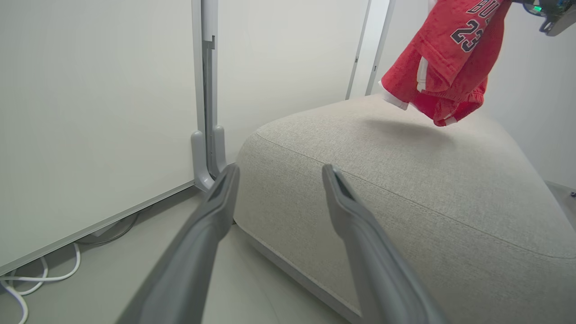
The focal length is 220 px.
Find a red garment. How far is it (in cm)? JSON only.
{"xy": [461, 54], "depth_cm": 30.0}
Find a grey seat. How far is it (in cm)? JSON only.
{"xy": [447, 182], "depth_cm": 29.7}
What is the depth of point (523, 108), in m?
0.938
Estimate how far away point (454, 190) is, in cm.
28.7
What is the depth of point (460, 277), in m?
0.247
